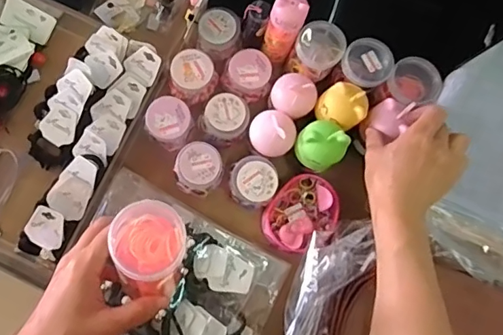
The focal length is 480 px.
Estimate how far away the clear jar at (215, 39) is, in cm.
62.1
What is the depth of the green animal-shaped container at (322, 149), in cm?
53.5
